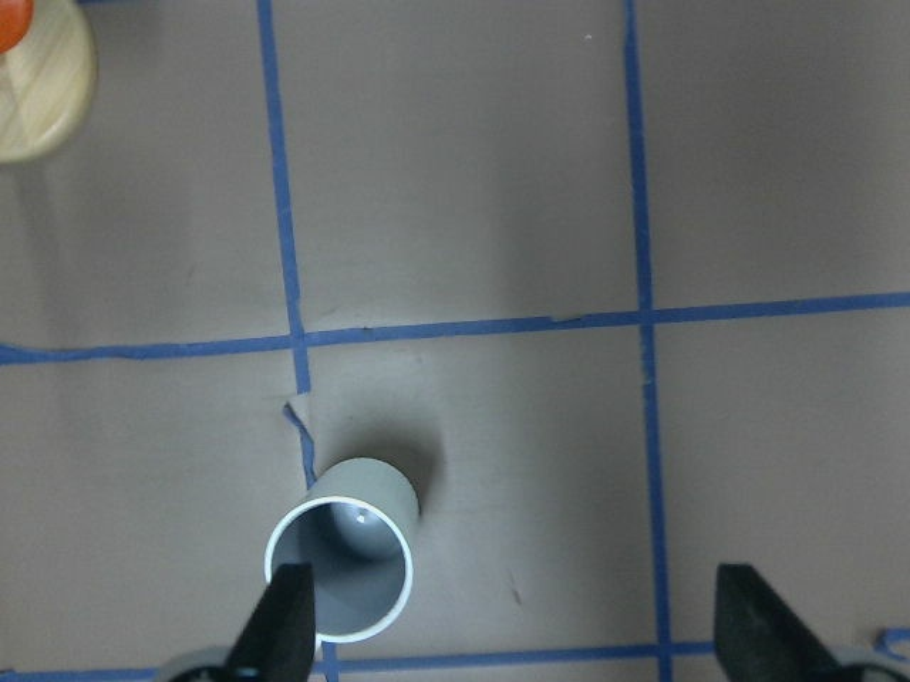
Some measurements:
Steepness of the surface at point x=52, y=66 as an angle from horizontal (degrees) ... 6
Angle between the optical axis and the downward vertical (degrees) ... 5
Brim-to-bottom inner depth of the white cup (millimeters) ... 94
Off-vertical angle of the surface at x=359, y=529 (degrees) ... 86
